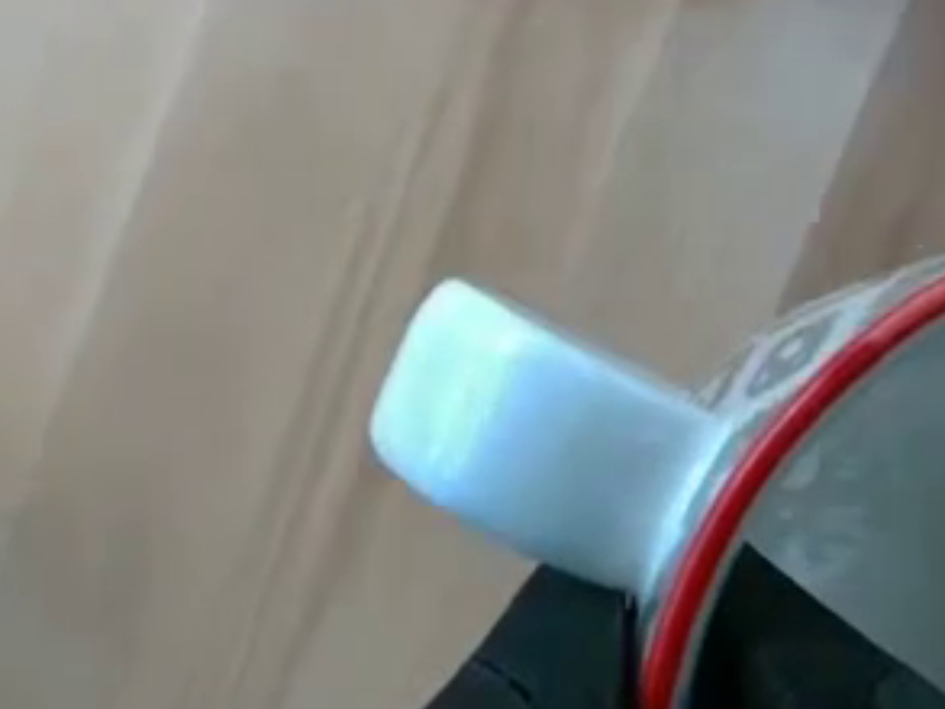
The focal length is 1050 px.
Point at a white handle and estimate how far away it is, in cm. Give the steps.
Pixel: (530, 433)
Edges: (491, 533), (586, 347)
Size in the image = √((586 - 491)² + (533 - 347)²) = 209 px
True size ≈ 1.8 cm
Depth = focal length · true size / size in the image = 1050 · 1.8 / 209 = 9.0 cm
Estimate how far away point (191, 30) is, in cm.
21.7
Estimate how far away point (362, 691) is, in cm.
22.6
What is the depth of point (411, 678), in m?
0.226
